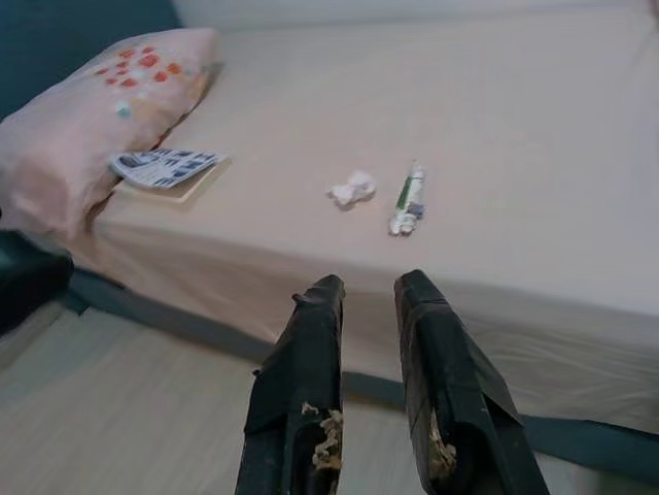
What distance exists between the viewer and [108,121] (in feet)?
2.701

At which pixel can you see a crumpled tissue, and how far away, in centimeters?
[352,188], 64.9 centimeters

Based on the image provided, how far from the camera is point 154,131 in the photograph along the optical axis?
88.4cm

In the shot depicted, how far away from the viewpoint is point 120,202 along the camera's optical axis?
78.2 centimetres

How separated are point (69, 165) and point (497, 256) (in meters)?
0.745

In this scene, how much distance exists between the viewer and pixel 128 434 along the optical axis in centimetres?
92.4

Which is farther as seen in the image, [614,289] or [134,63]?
[134,63]

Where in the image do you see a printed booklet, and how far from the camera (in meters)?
[165,167], 0.793 meters

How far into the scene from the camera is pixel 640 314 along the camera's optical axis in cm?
41.6

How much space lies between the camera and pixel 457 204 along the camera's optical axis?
22.70 inches

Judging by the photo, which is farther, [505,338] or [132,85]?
[132,85]

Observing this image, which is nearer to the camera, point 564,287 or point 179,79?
point 564,287

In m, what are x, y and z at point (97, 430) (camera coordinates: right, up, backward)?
(-0.534, -0.429, -0.950)

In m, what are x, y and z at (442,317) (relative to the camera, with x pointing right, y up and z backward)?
(0.021, -0.014, -0.079)

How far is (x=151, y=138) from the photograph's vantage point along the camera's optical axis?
87.7 centimetres

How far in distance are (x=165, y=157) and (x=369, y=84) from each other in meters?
0.448

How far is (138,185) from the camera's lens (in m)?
0.760

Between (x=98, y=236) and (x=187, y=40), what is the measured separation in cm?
52.6

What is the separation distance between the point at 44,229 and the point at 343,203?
0.645 m
